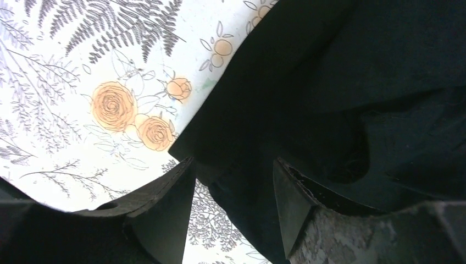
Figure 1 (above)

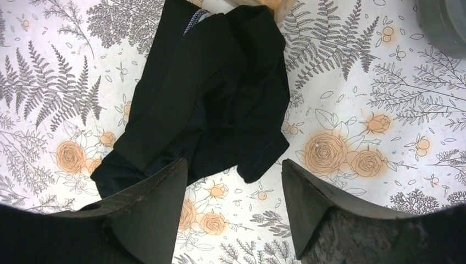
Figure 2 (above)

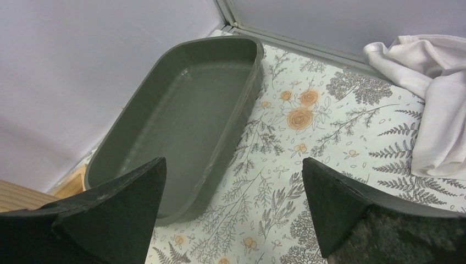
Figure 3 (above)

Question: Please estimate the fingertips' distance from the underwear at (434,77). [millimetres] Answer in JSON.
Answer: {"value_mm": 331}

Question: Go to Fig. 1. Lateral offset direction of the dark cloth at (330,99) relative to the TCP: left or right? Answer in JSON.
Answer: {"value": "right"}

